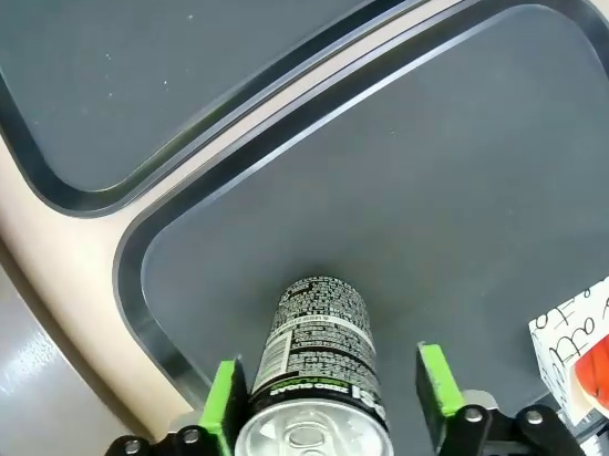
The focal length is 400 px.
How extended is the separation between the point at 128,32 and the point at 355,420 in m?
0.22

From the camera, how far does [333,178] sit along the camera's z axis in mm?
209

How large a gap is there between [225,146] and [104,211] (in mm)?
85

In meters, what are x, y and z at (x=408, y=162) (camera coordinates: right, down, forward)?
(0.054, -0.035, 0.204)

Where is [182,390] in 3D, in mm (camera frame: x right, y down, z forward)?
(-82, 106, 241)

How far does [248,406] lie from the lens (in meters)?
0.12

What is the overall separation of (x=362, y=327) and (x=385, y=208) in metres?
0.07

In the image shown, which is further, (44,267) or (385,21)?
(44,267)

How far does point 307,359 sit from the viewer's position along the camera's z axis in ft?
0.43

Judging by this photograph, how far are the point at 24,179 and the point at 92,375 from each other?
14.6 cm

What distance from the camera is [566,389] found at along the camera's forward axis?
180 millimetres

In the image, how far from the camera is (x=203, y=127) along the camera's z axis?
0.21 m

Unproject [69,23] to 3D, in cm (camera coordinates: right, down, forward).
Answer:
(-14.3, -12.8, 19.3)

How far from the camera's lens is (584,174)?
19.8 centimetres

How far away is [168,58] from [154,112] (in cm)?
3.1

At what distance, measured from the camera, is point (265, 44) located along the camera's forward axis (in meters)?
0.19

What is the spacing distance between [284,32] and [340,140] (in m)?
0.06

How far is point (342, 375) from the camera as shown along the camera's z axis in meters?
0.12

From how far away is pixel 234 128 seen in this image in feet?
0.68
